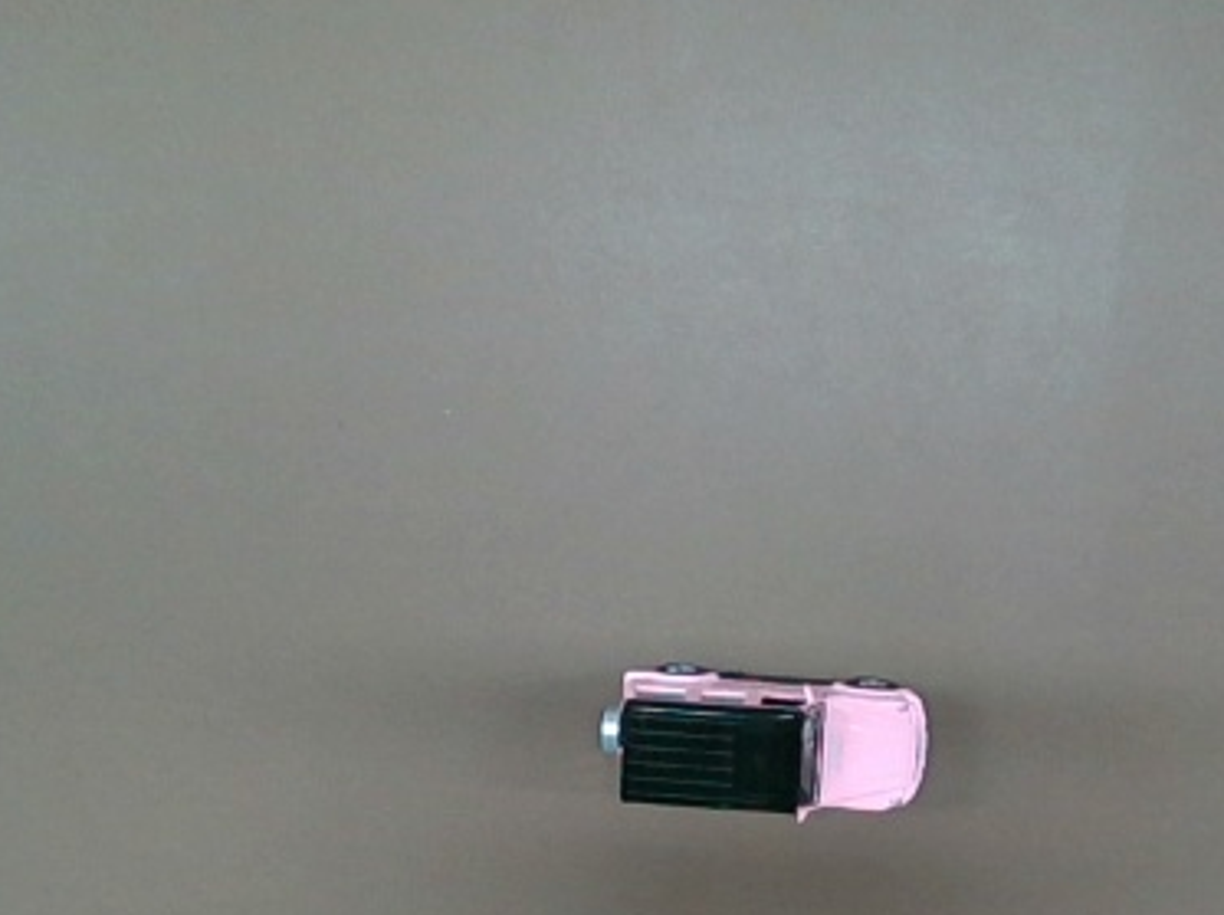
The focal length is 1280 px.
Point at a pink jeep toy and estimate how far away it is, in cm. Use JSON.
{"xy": [703, 736], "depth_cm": 49.3}
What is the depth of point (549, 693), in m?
0.552
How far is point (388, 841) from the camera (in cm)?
56.6
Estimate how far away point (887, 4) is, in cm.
50.0
